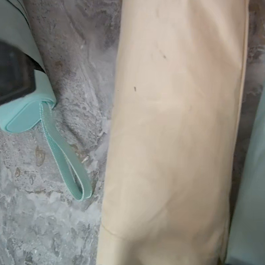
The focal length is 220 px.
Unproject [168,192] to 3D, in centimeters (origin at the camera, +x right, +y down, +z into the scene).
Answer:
(1.5, 2.4, 9.1)

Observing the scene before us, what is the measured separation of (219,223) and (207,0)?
0.286ft

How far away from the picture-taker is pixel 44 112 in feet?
0.603

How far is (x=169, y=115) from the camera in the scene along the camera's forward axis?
9.5 centimetres

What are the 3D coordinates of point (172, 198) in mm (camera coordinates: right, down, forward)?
(17, 26, 90)

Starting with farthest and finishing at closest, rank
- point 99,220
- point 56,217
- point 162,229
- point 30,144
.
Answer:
point 30,144
point 56,217
point 99,220
point 162,229

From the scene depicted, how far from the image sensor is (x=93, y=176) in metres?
0.173

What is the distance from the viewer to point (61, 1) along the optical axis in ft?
0.677

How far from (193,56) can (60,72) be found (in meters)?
0.137

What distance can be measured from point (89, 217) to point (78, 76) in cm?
10.2

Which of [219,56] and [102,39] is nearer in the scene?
[219,56]

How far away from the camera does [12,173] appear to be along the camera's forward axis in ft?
0.748

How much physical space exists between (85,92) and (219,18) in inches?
4.62

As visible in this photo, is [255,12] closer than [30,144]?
Yes

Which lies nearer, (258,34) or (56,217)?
(258,34)

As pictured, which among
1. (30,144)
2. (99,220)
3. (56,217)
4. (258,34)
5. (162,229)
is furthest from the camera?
(30,144)

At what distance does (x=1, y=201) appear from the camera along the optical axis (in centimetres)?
23.5

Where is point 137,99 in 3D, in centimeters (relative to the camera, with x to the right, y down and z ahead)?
(0.3, -1.3, 10.3)

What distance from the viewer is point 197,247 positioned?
0.088 metres

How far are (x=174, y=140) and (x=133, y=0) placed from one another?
66 mm

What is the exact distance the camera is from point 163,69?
98 mm

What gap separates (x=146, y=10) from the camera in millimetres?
106
